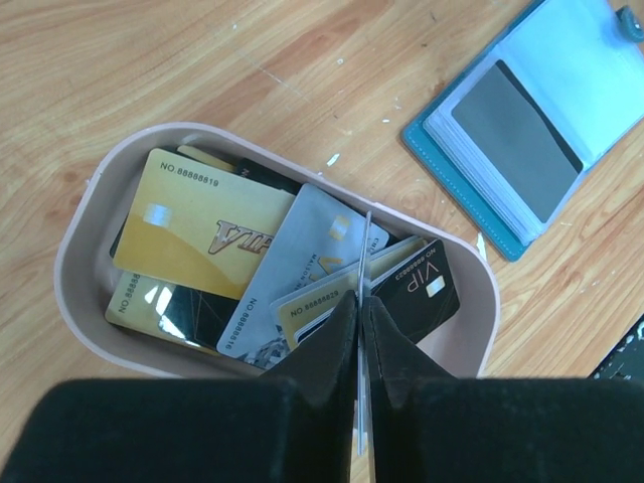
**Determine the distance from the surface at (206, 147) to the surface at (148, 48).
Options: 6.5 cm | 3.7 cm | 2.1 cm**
6.5 cm

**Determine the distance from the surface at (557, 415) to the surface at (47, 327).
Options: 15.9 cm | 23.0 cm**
23.0 cm

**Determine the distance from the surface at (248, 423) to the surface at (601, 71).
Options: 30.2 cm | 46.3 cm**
30.2 cm

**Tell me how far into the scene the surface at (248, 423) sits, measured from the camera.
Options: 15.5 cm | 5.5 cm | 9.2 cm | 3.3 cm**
3.3 cm

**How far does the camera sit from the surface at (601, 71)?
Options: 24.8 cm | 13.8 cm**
24.8 cm

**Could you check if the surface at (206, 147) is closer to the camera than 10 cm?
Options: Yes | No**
No

